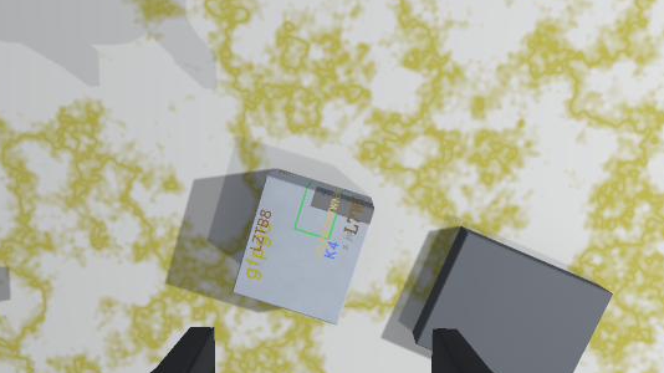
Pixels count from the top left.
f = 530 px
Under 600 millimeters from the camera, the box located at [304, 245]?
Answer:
Yes.
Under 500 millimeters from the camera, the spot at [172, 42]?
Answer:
Yes.
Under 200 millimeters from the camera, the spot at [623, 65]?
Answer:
No.
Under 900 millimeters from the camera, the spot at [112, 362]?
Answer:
Yes.
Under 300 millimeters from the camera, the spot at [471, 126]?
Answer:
No.
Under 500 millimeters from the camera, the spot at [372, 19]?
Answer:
Yes.
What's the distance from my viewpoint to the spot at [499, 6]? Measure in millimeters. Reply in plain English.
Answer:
The spot at [499, 6] sits about 345 millimeters away.
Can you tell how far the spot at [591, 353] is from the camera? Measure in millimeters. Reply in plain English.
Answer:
Around 372 millimeters.
